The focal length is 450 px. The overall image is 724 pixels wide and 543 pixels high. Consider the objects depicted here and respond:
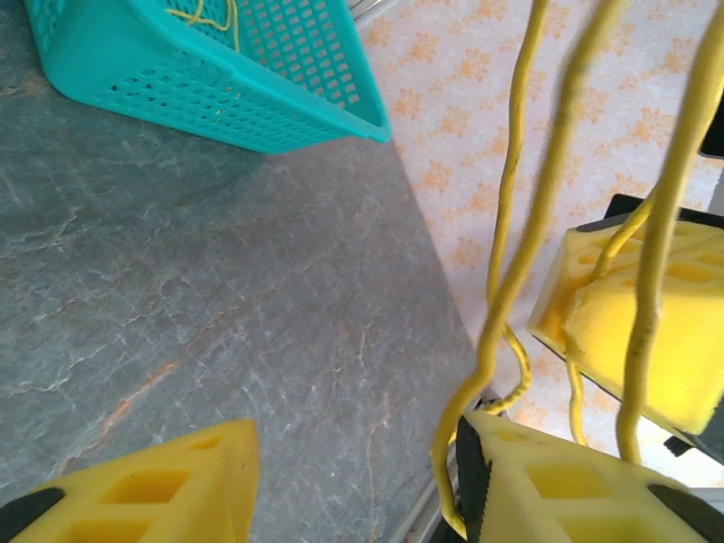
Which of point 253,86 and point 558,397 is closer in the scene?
point 253,86

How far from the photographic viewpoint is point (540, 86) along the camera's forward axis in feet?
2.235

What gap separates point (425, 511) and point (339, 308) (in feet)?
0.674

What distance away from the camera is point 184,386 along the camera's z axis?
250 millimetres

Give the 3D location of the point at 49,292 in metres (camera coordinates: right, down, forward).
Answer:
(-0.144, 0.009, 0.207)

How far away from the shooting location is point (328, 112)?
0.283 meters

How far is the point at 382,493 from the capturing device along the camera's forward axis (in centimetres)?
37.2

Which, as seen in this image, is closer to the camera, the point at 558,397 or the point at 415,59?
the point at 558,397

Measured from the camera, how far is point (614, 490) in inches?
2.42

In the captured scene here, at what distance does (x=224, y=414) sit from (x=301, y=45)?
32.3 centimetres

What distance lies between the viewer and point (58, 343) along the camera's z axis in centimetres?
20.3

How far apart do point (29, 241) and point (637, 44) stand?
75.1cm

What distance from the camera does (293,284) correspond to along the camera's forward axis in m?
0.370

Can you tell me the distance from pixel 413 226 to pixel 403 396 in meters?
0.288

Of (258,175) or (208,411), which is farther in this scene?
(258,175)

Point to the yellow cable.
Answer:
(509, 283)

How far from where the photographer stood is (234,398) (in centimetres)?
27.7

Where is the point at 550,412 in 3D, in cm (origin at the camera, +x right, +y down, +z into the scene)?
(30.9, 22.3, 70.5)
